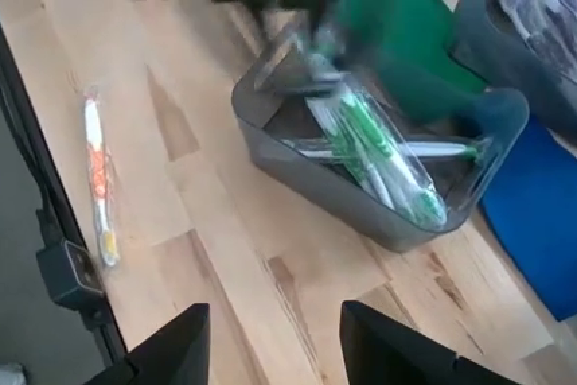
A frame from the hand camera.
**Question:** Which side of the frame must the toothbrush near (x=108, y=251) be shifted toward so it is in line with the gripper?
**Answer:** right

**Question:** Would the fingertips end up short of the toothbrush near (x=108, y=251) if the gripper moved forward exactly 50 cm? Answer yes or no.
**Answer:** no

